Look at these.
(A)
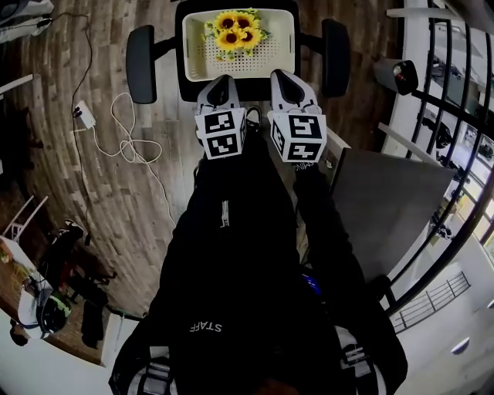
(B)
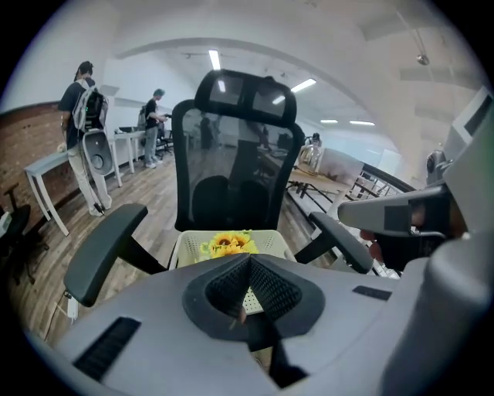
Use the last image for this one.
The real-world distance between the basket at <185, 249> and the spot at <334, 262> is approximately 1407 millimeters.
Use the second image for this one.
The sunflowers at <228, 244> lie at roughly 340 millimeters from the camera.
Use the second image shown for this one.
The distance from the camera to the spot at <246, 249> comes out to 360 millimeters.
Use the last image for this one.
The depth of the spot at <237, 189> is 463 millimeters.
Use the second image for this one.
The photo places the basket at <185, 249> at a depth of 353 millimeters.
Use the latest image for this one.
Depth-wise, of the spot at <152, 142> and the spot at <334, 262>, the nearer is the spot at <334, 262>.
